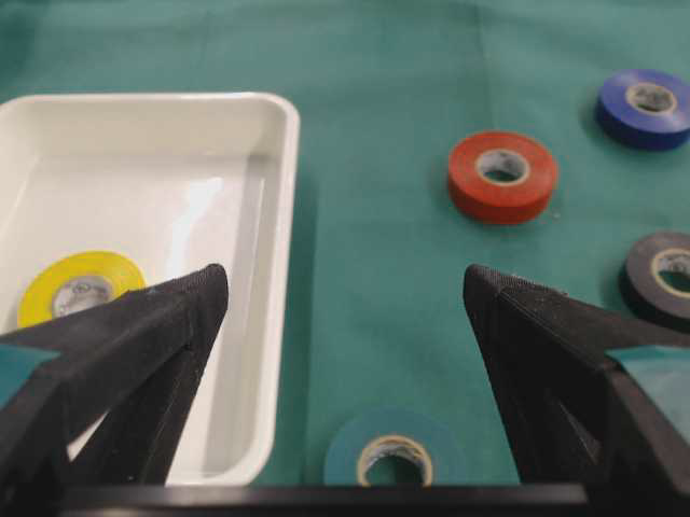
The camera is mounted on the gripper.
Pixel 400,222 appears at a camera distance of 47.9cm.
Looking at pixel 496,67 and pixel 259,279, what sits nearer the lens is pixel 259,279.
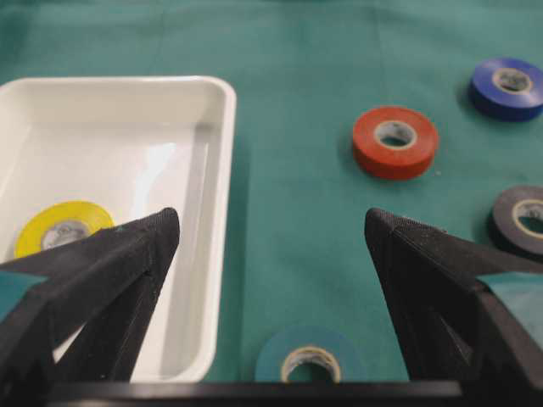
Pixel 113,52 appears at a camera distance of 60.7cm.
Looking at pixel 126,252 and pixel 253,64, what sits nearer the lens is pixel 126,252.
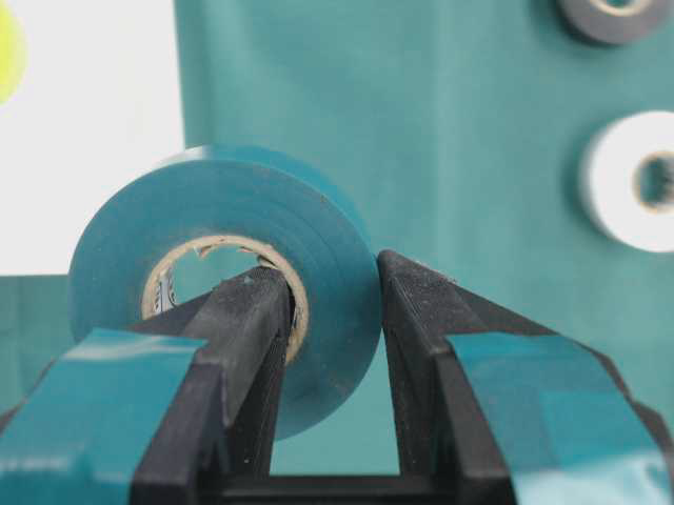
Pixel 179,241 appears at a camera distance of 14.4cm.
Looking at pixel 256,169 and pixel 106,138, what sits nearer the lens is pixel 256,169.
